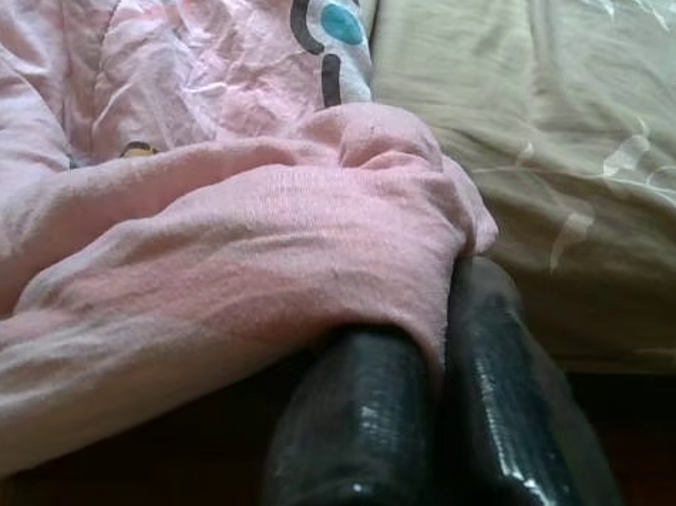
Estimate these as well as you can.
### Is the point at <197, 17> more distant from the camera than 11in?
Yes

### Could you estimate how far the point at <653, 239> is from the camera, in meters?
The distance between the lens and the point at <653, 239> is 0.441m.

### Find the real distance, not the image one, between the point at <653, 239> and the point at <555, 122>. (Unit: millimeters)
The straight-line distance between the point at <653, 239> and the point at <555, 122> is 124mm.

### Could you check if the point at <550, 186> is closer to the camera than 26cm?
No

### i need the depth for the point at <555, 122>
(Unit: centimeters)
From the viewpoint of this photo, the point at <555, 122> is 43.9cm away.

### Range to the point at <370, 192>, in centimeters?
Seen from the camera, the point at <370, 192> lies at a depth of 7.9cm.

